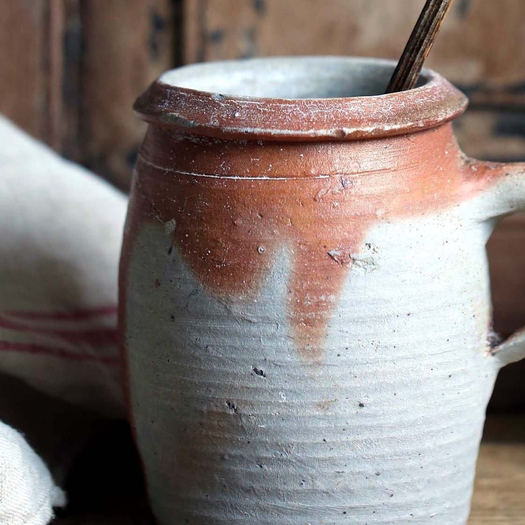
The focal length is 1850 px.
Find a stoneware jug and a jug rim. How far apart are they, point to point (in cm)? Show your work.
Stoneware jug: at (320, 310), depth ≈ 64.5 cm
Jug rim: at (289, 104), depth ≈ 65.3 cm
Offset across the image ≈ 7.2 cm
Depth offset = 65.3 - 64.5 = 0.8 cm
Distance = √(offset across the image² + depth offset²) = √(7.2² + 0.8²) = 7.2 cm
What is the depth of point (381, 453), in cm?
65.6
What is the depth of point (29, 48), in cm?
86.6
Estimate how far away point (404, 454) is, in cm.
66.0
